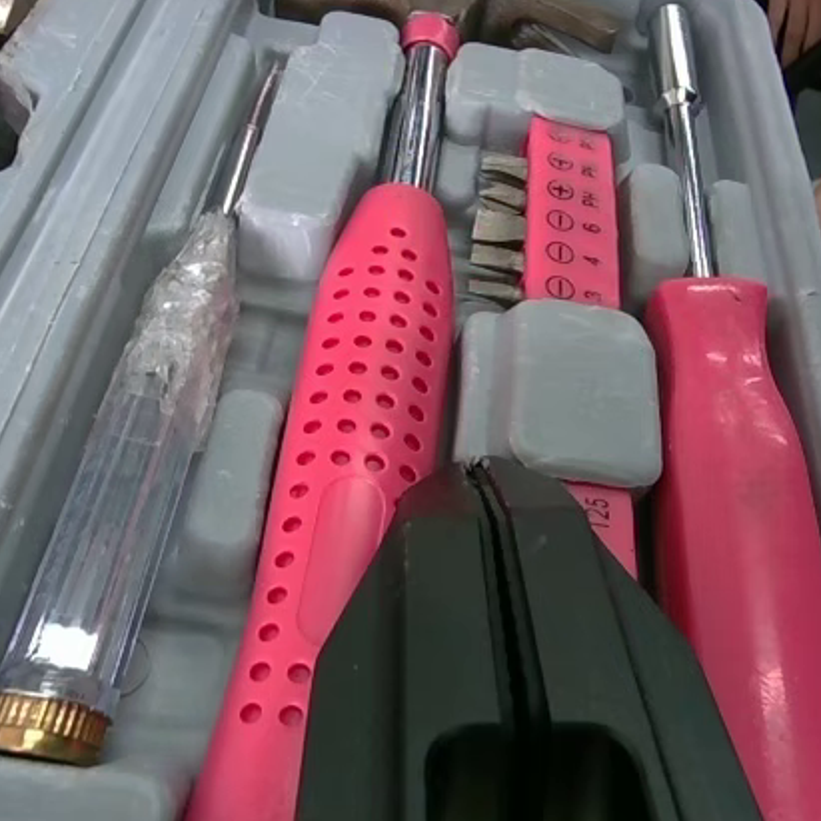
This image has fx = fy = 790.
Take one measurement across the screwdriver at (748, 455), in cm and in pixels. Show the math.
Physical size ≈ 1.9 cm
Edges: (663, 472), (800, 445)
Apparent size = √((800 − 663)² + (472 − 445)²) = 140 px
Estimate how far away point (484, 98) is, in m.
0.143
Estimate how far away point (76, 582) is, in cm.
8.9
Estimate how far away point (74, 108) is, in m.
0.118
